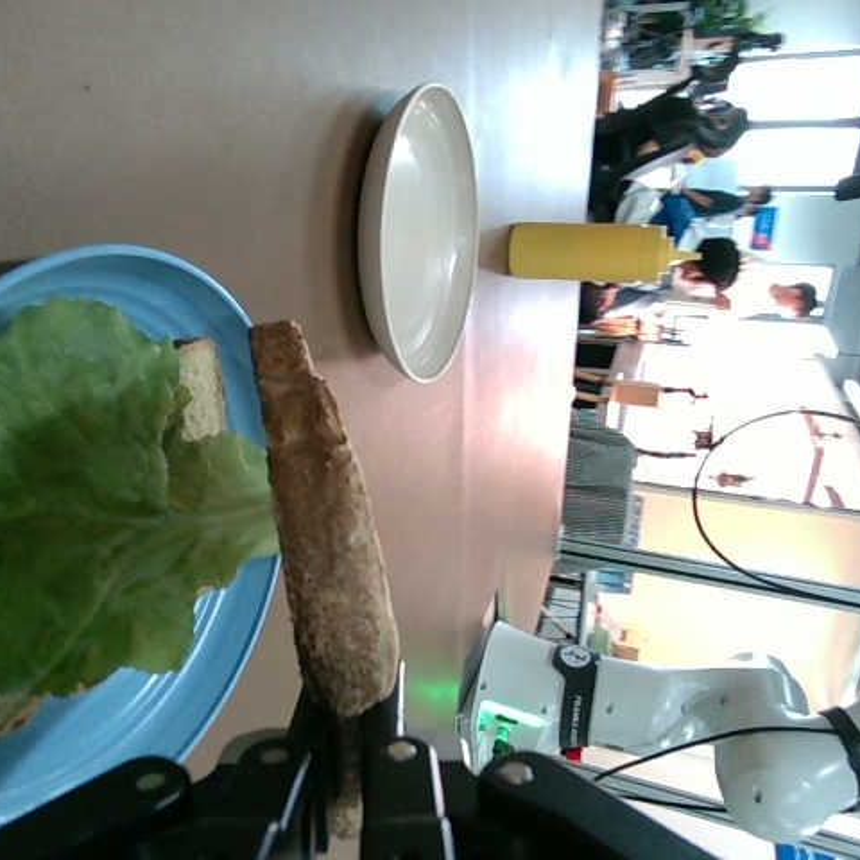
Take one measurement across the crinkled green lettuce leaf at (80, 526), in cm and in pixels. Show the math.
Real size ≈ 11.9 cm
Edges: (28, 307), (116, 671)
Size in the image = √((116 - 28)² + (671 - 307)²) = 374 px
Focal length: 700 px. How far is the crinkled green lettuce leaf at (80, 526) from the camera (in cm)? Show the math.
Distance from the camera = focal length × real size / size in the image = 700 × 11.9 / 374 = 22.3 cm
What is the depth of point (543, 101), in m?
0.89
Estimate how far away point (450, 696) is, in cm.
81.6
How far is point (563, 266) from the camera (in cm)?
79.2
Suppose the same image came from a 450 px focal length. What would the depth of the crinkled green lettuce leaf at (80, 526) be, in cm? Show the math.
Distance from the camera = focal length × real size / size in the image = 450 × 11.9 / 374 = 14.3 cm
